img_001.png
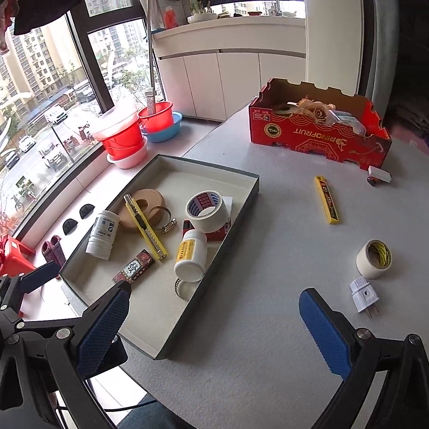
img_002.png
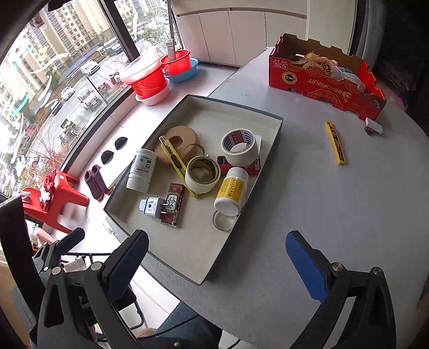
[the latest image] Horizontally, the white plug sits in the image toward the left.
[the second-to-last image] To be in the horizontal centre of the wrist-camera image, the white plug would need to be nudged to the left.
